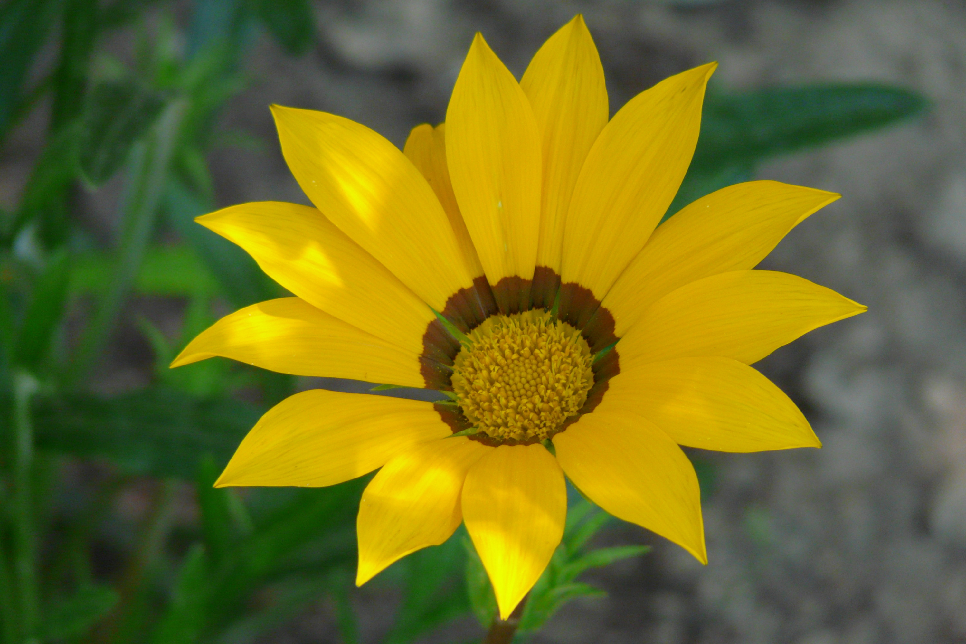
[request] Looking at this photo, what's the depth of the yellow disc floret?
[reply] 135 mm
[request] Looking at this photo, what's the depth of the dark brown band?
[reply] 141 mm
[request] Looking at this photo, what's the depth of the yellow petal at x=495, y=165?
[reply] 126 mm
[request] Looking at this photo, what's the depth of the surface at x=507, y=337?
[reply] 139 mm
[request] Looking at this photo, what's the depth of the surface at x=36, y=411?
[reply] 165 mm
[request] Looking at this photo, what's the depth of the surface at x=543, y=497?
[reply] 110 mm
[request] Based on this photo, what's the distance between the dark brown band at x=512, y=303 and the yellow disc floret at x=522, y=375?
[reply] 11 mm
